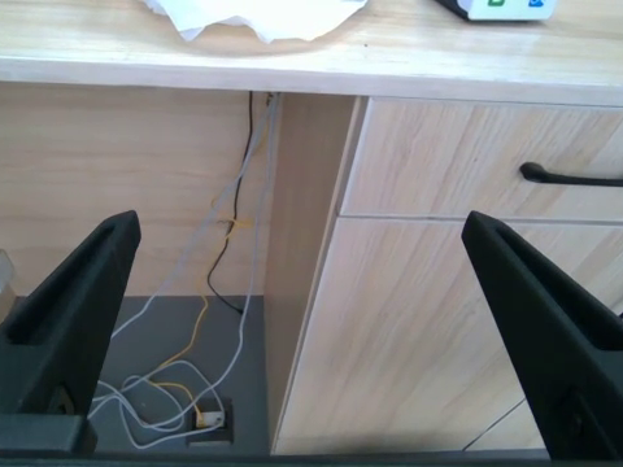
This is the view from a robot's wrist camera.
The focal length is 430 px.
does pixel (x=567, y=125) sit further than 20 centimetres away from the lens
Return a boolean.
True
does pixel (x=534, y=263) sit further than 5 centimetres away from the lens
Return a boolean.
True
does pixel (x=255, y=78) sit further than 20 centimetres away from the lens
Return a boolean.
True
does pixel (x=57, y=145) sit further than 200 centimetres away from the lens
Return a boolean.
False
